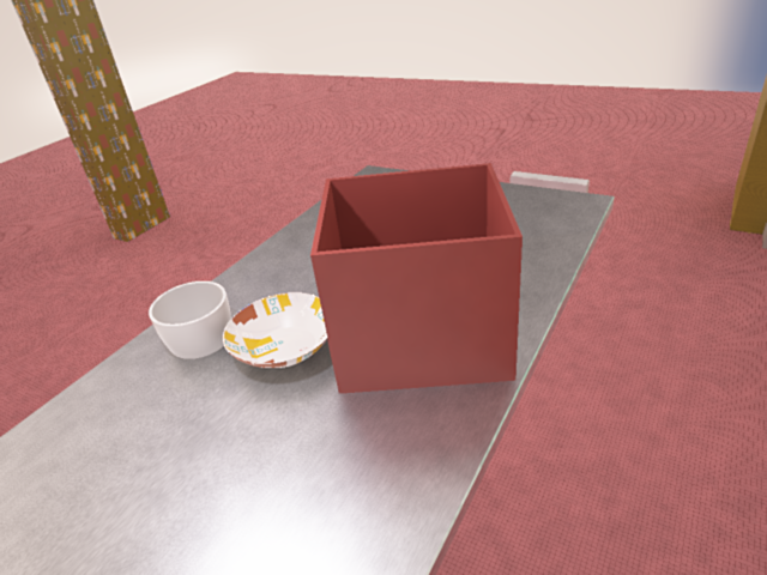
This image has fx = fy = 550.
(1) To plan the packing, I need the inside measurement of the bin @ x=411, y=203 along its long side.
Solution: ~23 cm.
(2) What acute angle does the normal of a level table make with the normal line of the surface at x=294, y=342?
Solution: ~0 deg.
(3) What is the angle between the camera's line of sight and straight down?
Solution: ~56 deg.
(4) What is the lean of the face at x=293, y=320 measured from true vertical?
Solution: ~50 deg.
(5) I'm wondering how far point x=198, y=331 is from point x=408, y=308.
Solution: ~35 cm.
